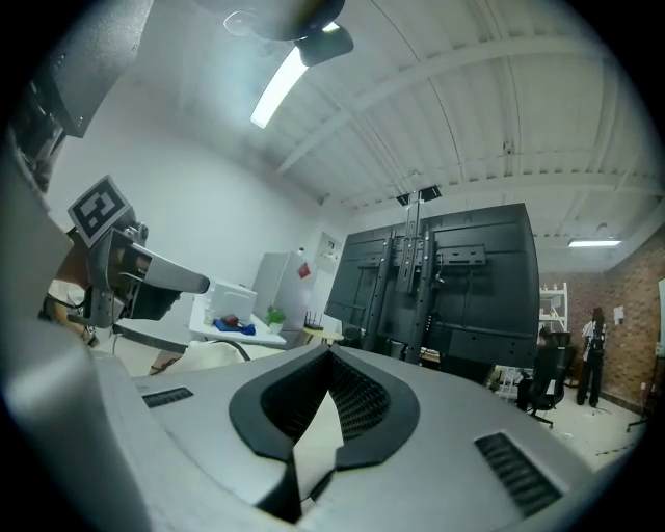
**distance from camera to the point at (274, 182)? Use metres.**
2.18 m.

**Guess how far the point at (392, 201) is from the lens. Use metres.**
2.53 m.

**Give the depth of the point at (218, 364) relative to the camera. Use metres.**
0.18 m.

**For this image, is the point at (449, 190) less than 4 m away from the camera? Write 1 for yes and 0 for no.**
1

